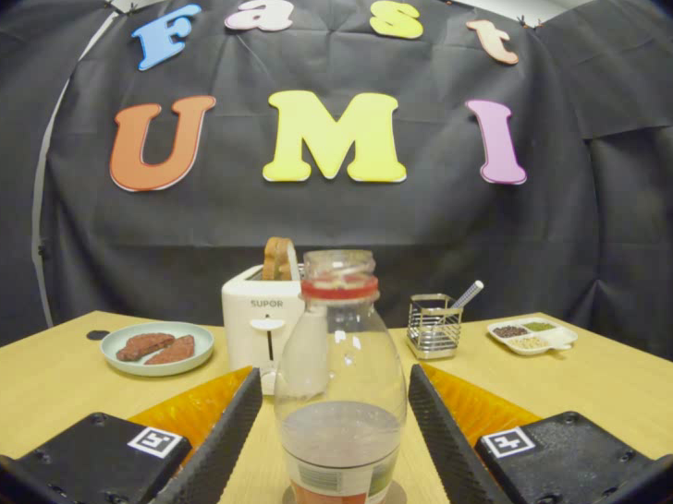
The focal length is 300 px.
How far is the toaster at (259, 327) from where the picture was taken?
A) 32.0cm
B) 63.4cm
A
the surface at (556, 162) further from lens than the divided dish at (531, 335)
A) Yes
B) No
A
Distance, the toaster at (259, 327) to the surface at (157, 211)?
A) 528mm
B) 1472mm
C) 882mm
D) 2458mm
A
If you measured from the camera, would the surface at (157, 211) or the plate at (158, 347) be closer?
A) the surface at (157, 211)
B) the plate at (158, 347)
B
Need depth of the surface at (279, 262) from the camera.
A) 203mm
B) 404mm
B
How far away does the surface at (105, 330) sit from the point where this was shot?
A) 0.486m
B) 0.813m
A
